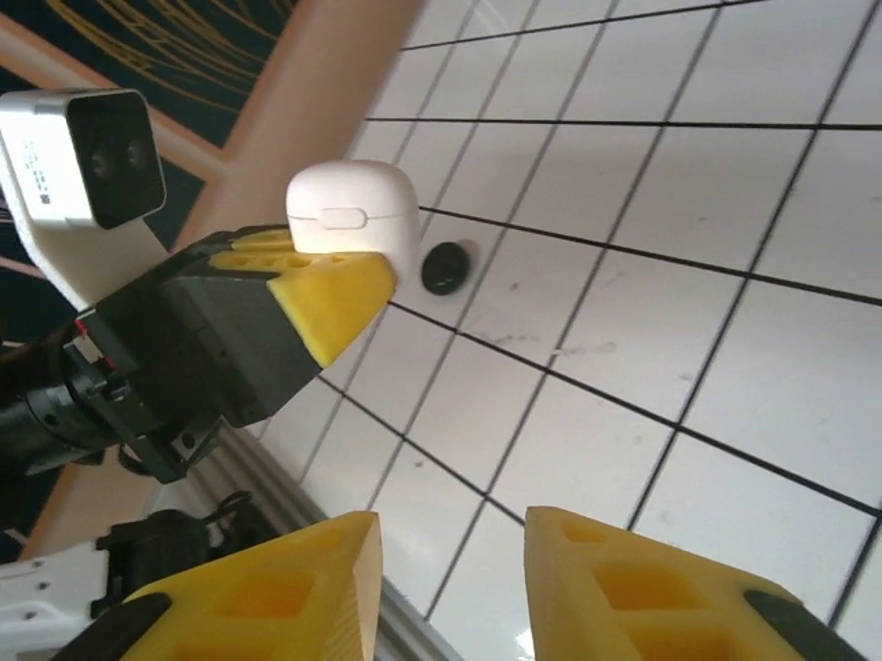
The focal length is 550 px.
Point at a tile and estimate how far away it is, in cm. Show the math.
Position in the image: (791, 391)
Endpoints: (781, 465), (850, 301)
Apparent size = sqrt((850 - 781)^2 + (465 - 301)^2) = 178 px
True size: about 9.4 cm
Depth = focal length * true size / apparent size = 550 * 9.4 / 178 = 29.0 cm
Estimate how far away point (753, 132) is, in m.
0.350
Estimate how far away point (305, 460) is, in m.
0.535
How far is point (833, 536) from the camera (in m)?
0.257
